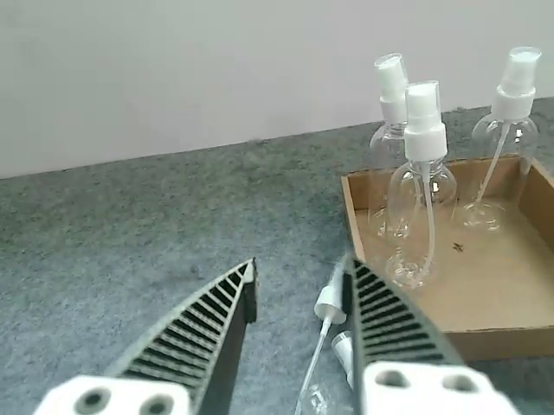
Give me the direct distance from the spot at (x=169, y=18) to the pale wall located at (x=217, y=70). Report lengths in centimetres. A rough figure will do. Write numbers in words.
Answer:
Seven centimetres
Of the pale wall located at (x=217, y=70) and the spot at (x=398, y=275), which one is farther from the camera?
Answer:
The pale wall located at (x=217, y=70)
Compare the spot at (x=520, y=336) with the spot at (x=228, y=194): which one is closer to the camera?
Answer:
The spot at (x=520, y=336)
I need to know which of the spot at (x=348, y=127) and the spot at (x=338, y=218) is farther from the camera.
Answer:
The spot at (x=348, y=127)
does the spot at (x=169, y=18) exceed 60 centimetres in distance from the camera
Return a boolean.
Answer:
False
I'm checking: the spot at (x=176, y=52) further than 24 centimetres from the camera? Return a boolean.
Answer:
True
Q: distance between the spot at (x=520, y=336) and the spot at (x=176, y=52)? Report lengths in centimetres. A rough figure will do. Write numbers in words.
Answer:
Thirty-eight centimetres
